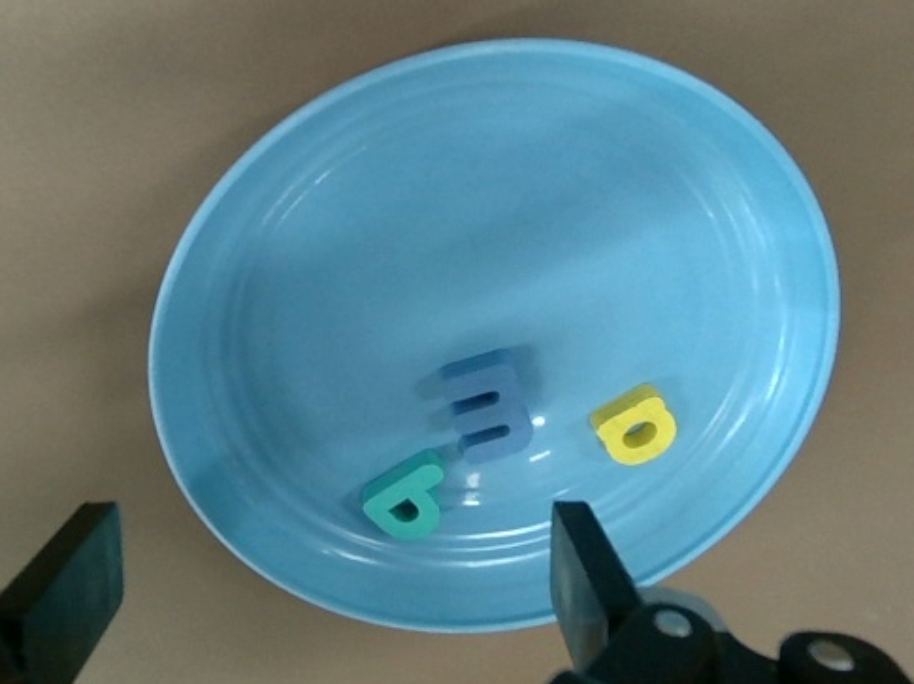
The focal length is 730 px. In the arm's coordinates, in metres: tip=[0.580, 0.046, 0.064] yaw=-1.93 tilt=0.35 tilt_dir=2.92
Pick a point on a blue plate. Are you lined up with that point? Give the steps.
Blue plate: at (564, 206)
Where the gripper would land: (338, 353)
Offset right in the picture ≈ 0.066 m
Offset up in the picture ≈ 0.045 m
Picture right, in the arm's axes = (cos(yaw), sin(yaw)) = (cos(-1.93), sin(-1.93)) = (-0.352, -0.936)
Picture up, in the arm's axes = (-sin(yaw), cos(yaw)) = (0.936, -0.352)
Move = offset right × picture right + offset up × picture up = 0.066 × (-0.352, -0.936) + 0.045 × (0.936, -0.352) = (0.019, -0.078) m
New position = tip + move = (0.580, 0.046) + (0.019, -0.078) = (0.599, -0.032) m
Distance to move = √(0.019² + (-0.078)²) = 0.080 m
Lined up (within 0.02 m)? 0.080 ≥ 0.02, so no
